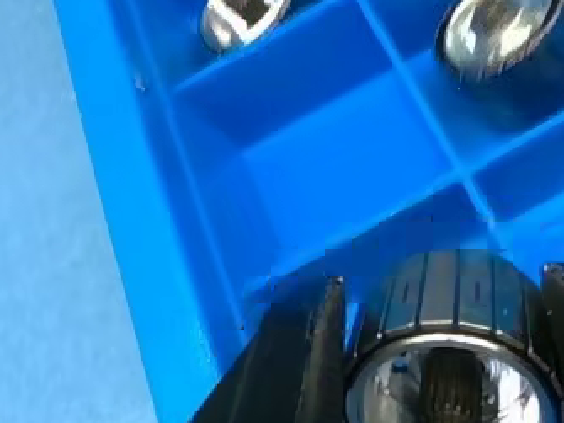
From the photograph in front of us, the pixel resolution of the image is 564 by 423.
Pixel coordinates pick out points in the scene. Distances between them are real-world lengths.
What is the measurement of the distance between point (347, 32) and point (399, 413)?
0.097 meters

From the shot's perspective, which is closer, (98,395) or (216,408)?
(216,408)

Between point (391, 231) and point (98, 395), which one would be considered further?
point (98, 395)

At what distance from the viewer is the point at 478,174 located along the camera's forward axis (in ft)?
0.414

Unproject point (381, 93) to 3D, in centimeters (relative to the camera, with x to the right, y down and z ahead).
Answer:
(2.7, -3.2, 17.6)

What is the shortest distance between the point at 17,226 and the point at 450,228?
143mm

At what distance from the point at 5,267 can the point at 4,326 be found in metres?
0.019

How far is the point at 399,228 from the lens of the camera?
129mm

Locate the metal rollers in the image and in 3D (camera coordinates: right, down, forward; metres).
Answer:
[450,363], at (0.024, 0.022, 0.094)

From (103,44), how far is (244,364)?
3.68 inches

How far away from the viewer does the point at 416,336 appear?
9.0cm

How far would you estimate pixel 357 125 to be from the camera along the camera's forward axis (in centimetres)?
17.6

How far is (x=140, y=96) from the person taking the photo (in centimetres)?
14.1

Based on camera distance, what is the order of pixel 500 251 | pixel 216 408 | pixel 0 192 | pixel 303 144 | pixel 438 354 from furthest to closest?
pixel 0 192 > pixel 303 144 > pixel 500 251 > pixel 438 354 > pixel 216 408

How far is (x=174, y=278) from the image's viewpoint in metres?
0.118

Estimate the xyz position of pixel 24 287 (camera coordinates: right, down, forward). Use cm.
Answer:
(-7.5, 2.2, 20.9)

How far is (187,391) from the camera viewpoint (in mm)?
111

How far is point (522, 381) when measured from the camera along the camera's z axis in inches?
3.51
